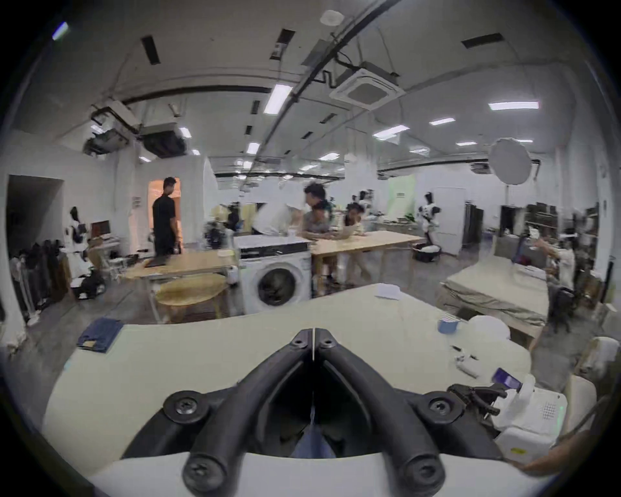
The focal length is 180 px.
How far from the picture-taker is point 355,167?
635.3 cm

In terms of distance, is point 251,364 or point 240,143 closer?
point 251,364

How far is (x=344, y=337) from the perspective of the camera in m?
0.735

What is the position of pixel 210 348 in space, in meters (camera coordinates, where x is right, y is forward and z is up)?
(-0.419, 0.622, -0.417)

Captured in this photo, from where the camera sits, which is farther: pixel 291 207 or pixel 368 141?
pixel 368 141

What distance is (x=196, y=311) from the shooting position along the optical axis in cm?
180.5

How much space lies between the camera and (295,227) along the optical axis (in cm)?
159.8

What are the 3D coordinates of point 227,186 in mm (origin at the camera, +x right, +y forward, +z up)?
(-3691, 7375, 2768)

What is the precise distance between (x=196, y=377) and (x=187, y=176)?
6.174 meters

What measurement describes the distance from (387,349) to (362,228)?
208.6 centimetres

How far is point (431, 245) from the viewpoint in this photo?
144.52 inches

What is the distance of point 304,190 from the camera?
74.91 inches

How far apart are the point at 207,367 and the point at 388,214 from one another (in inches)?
223.57

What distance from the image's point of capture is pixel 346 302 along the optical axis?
1048 mm

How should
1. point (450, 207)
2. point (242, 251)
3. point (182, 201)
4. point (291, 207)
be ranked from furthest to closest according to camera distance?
point (182, 201) > point (450, 207) > point (291, 207) > point (242, 251)

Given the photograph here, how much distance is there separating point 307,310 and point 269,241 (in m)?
0.770

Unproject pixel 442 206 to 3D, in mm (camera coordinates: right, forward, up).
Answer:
(3451, 3957, 1106)

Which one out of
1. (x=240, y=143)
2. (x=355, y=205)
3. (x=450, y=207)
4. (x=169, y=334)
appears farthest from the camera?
(x=240, y=143)

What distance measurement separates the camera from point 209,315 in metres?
1.774

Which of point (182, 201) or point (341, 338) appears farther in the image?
point (182, 201)

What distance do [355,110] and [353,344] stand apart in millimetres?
7608

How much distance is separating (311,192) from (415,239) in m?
1.480

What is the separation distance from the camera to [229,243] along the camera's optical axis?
2.551 metres
